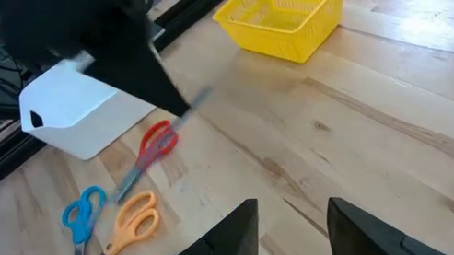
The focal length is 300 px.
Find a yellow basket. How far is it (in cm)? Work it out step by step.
Position in the image: (274, 18)
Edge pixels: (227, 31), (331, 31)
Size in pixels = 331 - 227 = 104 px
True size ≈ 14.4 cm
Distance from the camera = focal length * true size / size in pixels = 300 * 14.4 / 104 = 41.5 cm
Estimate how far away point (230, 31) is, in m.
0.418
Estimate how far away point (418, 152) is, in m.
0.264
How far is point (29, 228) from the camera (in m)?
0.388
